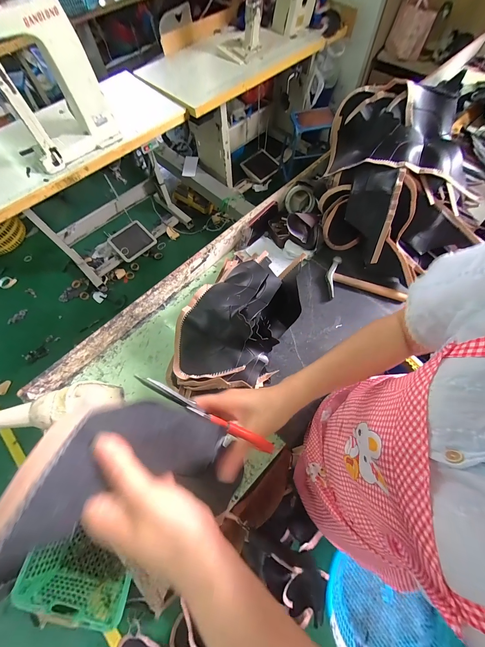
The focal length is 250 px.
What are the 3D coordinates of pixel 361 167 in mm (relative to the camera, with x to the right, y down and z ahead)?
(326, -427, 686)

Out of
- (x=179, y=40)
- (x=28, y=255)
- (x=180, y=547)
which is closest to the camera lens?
(x=180, y=547)

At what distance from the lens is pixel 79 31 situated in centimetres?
158.9

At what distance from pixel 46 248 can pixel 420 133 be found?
6.946 ft

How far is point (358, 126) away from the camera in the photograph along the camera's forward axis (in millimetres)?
746

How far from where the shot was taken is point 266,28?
49.14 inches

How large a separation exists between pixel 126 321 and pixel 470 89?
6.283 feet

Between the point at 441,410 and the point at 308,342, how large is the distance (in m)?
0.480

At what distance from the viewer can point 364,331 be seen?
1.263 feet

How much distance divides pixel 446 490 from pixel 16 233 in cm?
240.8

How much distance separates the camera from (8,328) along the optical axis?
5.148 feet

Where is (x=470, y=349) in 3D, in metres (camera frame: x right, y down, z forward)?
(0.201, 0.023, 0.221)

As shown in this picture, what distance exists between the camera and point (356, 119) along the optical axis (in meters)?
0.740

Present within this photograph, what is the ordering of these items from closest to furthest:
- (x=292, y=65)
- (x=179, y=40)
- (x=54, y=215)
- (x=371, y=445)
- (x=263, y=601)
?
(x=263, y=601), (x=371, y=445), (x=179, y=40), (x=292, y=65), (x=54, y=215)

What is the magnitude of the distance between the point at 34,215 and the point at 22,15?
788mm

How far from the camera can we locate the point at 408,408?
24.4 centimetres

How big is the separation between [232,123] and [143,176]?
85.7 centimetres

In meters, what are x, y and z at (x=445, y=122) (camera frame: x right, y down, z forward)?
(0.571, -0.566, 0.704)

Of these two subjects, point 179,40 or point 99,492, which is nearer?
point 99,492

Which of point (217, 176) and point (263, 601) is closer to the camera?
point (263, 601)

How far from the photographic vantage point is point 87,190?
1.916m

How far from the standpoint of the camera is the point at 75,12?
4.739 feet

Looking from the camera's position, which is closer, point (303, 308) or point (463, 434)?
point (463, 434)
